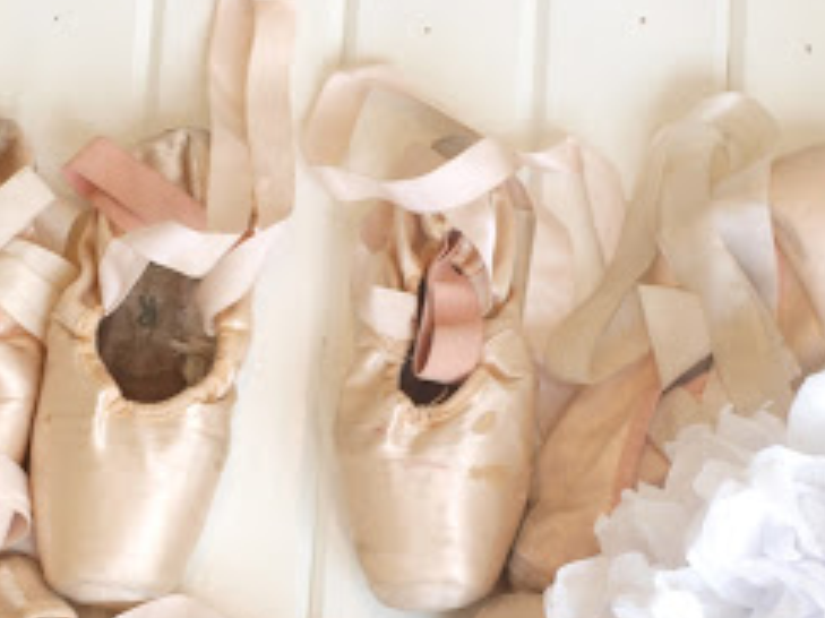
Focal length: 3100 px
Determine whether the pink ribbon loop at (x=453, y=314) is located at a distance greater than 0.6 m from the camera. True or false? true
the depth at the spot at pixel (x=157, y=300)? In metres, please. 1.30 m
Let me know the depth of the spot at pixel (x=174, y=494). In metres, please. 1.24 m
